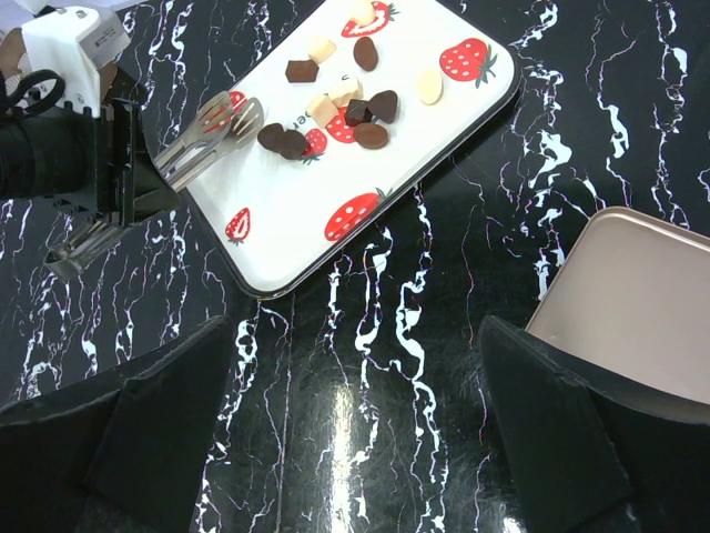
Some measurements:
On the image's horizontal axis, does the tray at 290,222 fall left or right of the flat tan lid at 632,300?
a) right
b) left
b
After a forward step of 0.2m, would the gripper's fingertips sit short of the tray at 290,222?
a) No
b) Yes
b
